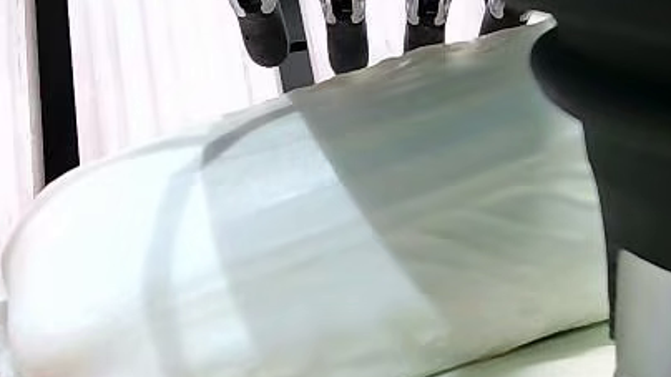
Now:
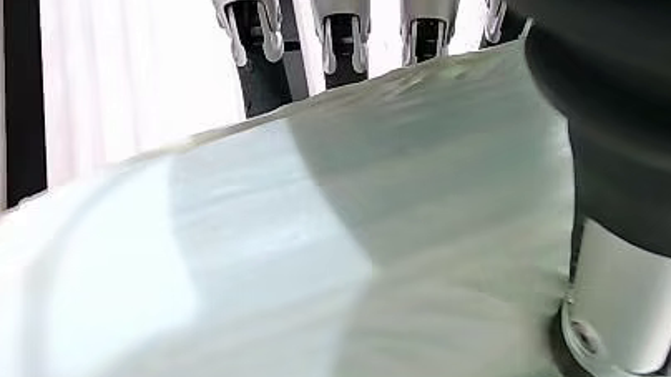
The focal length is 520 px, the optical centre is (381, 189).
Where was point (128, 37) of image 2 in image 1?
[150, 43]
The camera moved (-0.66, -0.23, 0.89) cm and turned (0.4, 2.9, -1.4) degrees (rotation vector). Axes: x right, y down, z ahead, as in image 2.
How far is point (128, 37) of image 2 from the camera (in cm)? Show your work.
In image 1: (150, 43)
Lens distortion: small
Corrected for the turn = (150, 43) rotated by (-0.4, -2.9, 1.4) degrees = (122, 37)
Shift in x = 122 - 128 = -6 px, too small to triangulate
Depth by eye ≈ 16.0 cm
